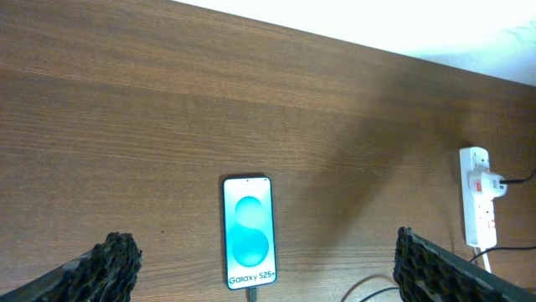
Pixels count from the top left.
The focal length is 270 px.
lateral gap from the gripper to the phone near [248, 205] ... Left 30 mm
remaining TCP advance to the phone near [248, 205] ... 260 mm
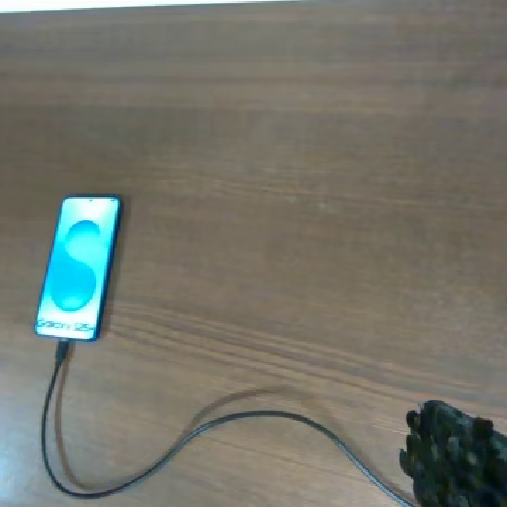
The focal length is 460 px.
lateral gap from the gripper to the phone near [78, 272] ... Left 141 mm
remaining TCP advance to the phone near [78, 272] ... 365 mm
